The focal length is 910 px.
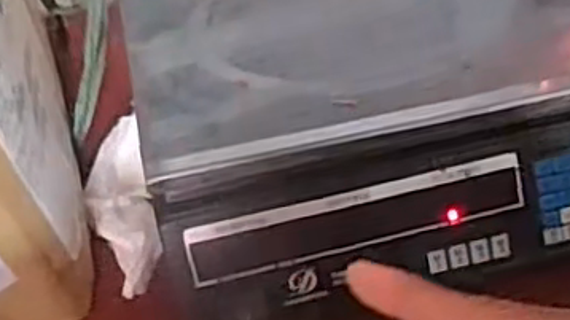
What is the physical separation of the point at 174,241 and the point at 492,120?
23.8cm

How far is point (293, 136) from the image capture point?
2.095ft

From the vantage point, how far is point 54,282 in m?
0.655

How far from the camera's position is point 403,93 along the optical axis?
64.0 centimetres

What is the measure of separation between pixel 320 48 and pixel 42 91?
0.627 ft

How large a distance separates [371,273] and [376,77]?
0.327 meters

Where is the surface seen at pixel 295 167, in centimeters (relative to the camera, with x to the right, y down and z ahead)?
(0.8, 0.6, 63.9)

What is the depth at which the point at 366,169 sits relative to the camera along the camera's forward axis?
25.11 inches

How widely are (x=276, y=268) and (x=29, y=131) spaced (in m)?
0.186

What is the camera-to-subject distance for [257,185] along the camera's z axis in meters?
0.640

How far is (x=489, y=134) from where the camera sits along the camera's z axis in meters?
0.642

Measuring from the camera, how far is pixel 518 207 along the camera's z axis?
65.4 centimetres

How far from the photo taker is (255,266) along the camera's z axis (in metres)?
0.645

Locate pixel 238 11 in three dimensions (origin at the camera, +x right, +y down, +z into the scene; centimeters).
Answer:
(-3.4, -10.9, 68.4)

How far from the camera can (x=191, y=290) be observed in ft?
2.119

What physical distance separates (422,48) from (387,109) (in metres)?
0.053

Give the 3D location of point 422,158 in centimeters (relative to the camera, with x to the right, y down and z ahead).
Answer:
(9.7, -0.1, 64.1)

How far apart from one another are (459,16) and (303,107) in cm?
13.3
